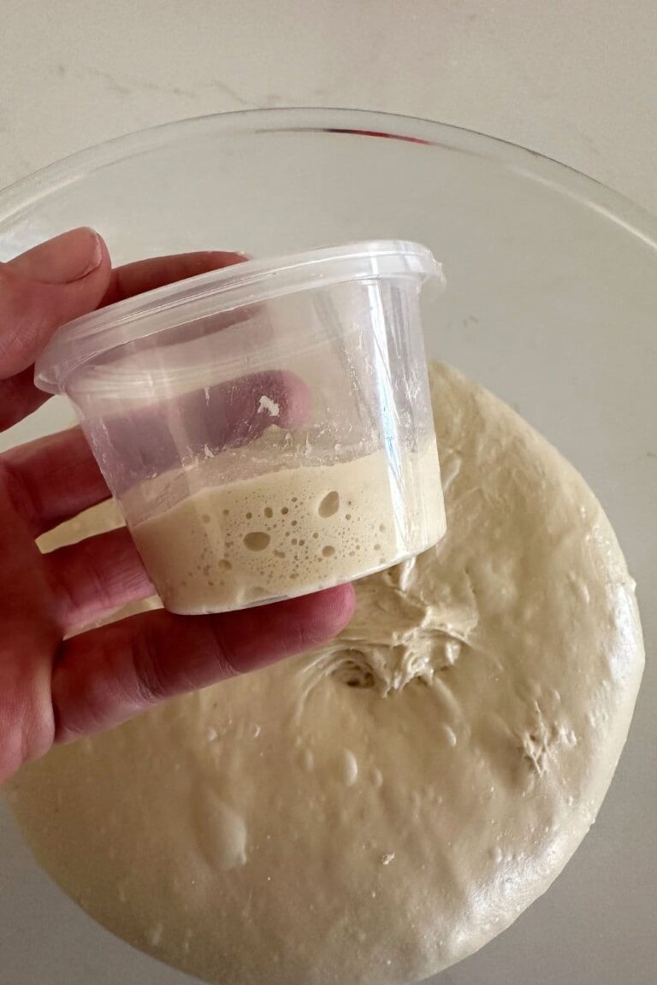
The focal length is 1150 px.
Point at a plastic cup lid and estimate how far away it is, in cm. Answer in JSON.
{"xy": [221, 298], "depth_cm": 21.3}
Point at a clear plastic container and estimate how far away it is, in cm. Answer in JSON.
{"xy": [262, 421], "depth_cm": 22.4}
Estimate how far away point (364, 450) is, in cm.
22.6
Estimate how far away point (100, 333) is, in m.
0.224
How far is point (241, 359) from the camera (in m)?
0.222
